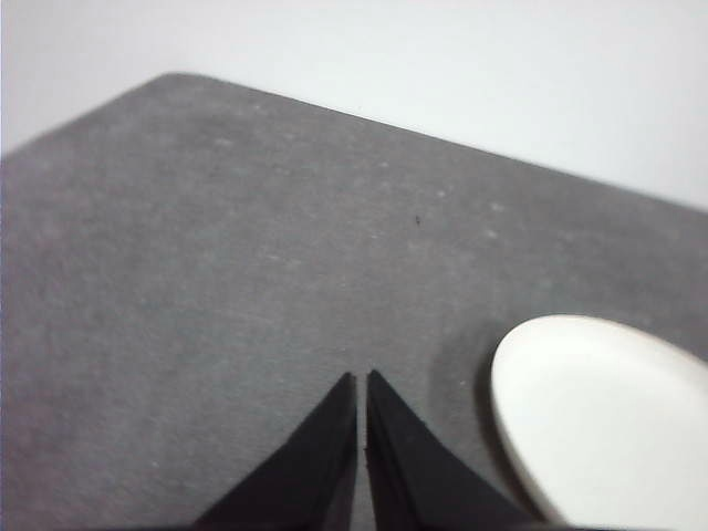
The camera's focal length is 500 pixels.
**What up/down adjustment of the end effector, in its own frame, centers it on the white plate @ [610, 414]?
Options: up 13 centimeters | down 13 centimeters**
down 13 centimeters

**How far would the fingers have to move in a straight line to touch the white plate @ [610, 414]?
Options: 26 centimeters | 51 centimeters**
26 centimeters

